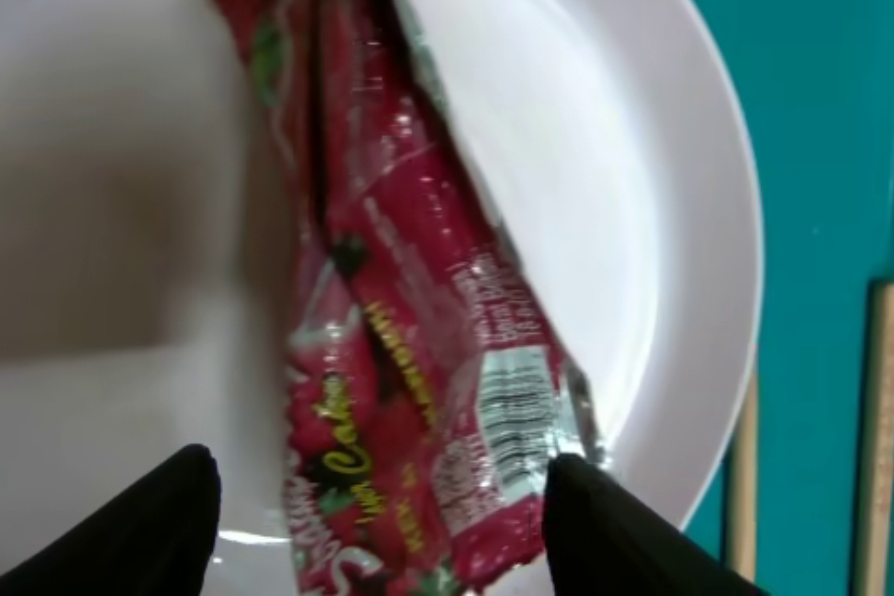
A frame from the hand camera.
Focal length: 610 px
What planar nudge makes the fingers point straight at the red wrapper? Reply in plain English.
The gripper is lined up with the red wrapper once it moves 0.8 cm right and 0.9 cm up.
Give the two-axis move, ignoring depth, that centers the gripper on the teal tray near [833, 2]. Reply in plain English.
You point straight at the teal tray near [833, 2] after moving 11.4 cm right and 6.5 cm up.
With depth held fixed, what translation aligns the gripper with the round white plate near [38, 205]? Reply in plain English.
To aim the arm at the round white plate, jog it 6.1 cm left and 3.4 cm up.
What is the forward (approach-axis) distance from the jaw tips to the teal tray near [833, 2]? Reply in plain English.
The teal tray near [833, 2] lies ahead of the gripper tips, along the gripper axis, by 9.4 cm.
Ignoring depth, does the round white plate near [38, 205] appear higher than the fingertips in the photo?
Yes.
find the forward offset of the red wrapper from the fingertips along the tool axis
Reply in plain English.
Looking down the gripper's axis, the fingertips are behind the red wrapper by 0.6 cm.
